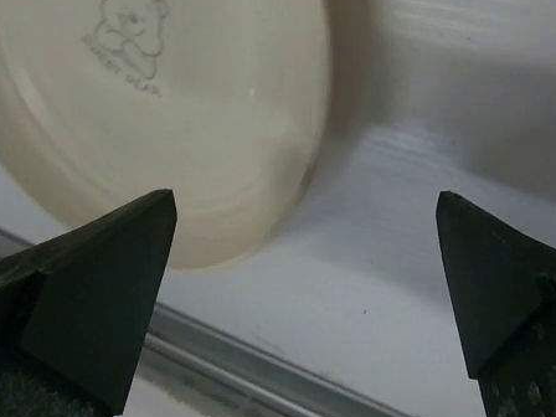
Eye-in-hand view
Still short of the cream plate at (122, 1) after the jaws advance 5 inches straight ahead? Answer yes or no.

No.

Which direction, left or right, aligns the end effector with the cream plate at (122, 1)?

Left.

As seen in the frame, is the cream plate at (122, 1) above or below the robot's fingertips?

Above.

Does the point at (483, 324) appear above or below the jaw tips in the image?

Below.

